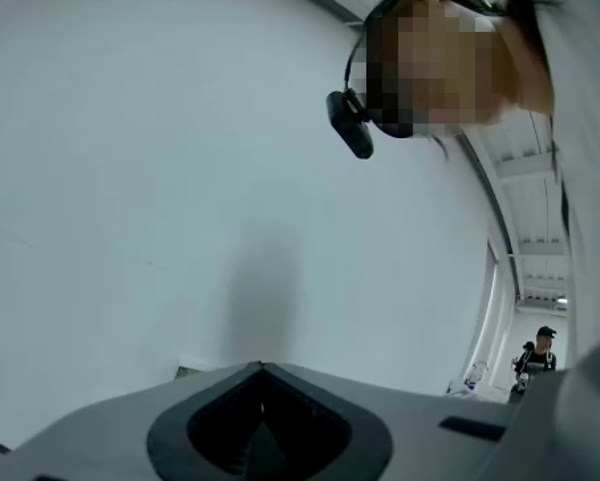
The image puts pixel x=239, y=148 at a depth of 55.1 centimeters.
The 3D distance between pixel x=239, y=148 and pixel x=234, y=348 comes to 57.9 centimeters.
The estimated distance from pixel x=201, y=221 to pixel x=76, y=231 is 32.5 centimeters.
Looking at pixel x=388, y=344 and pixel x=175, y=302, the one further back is pixel x=388, y=344.
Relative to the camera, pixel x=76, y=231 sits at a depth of 30.4 centimeters.
